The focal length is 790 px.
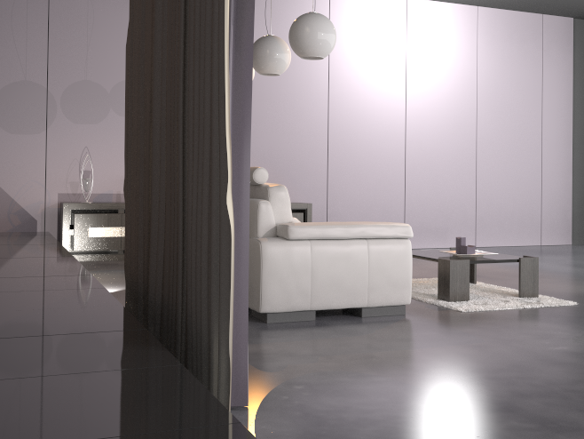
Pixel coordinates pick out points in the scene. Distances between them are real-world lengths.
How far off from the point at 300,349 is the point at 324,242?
0.89 metres

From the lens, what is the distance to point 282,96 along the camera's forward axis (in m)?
8.70

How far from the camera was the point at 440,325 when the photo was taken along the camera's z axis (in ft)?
14.0

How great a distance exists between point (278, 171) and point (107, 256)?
2081mm

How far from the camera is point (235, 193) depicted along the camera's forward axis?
8.59 feet

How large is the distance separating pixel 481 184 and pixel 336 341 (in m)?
6.28

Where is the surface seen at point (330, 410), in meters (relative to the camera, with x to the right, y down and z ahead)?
(0.13, 0.64, 2.68)

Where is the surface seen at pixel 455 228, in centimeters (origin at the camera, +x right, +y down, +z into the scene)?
(201, 12, 954)

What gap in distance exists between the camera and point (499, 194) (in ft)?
31.9

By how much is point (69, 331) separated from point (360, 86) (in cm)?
698

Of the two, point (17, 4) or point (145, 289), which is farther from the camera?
point (17, 4)

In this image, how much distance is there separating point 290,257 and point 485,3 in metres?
6.29

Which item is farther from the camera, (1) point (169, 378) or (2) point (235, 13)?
(2) point (235, 13)

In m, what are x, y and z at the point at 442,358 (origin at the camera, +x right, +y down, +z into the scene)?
(0.66, 0.61, 3.45)

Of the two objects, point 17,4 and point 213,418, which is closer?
point 213,418

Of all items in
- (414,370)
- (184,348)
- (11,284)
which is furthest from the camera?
(11,284)

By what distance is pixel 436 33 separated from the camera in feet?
30.6

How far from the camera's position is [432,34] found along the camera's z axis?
30.6ft

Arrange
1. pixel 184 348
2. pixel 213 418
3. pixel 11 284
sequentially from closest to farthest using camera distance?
pixel 213 418 < pixel 184 348 < pixel 11 284

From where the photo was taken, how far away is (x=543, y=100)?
32.5 ft

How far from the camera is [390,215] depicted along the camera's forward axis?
30.3ft

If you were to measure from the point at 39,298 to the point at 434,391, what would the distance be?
1.56 metres

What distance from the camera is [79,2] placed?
26.0ft
